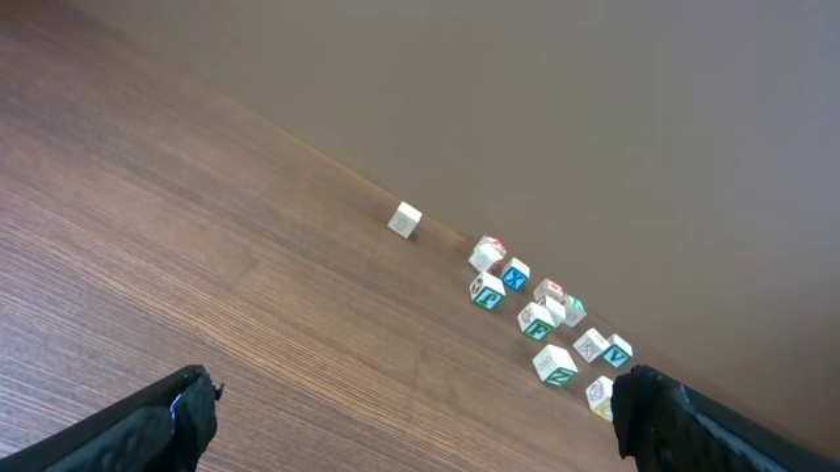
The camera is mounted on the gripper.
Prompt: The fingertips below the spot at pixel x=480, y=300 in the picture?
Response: yes

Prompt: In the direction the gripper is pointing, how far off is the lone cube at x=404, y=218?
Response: 0.418 m

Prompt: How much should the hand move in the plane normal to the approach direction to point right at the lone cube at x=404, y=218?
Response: 0.022 m left, 0.142 m down

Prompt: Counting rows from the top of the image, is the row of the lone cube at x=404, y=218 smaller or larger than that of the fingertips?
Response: smaller

